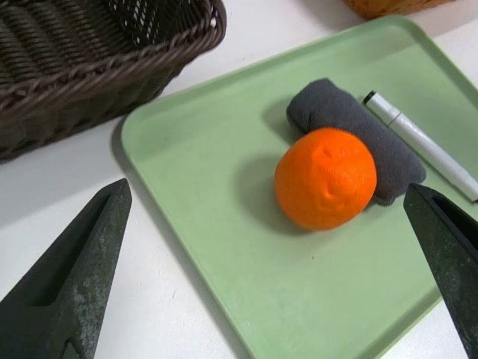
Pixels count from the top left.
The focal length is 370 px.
Question: Width across the fruit, please. In inches, please.
Answer: 3.0 in.

Question: depth from camera for the brown basket @ (29, 64)
In inches, please.
Answer: 12.0 in.

Question: Farther one, the fruit or the white pen?
Answer: The white pen.

